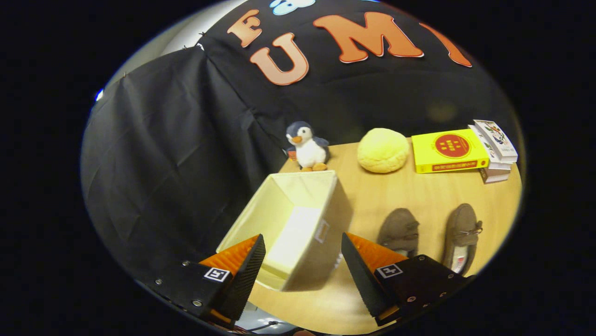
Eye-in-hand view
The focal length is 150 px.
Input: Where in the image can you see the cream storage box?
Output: (288,219)
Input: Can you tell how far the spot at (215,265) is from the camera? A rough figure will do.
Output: 7 cm
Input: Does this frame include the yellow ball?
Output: yes
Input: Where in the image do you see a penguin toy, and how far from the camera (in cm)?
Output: (307,146), 57 cm
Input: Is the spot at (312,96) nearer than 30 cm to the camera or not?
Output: no
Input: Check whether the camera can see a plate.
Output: no
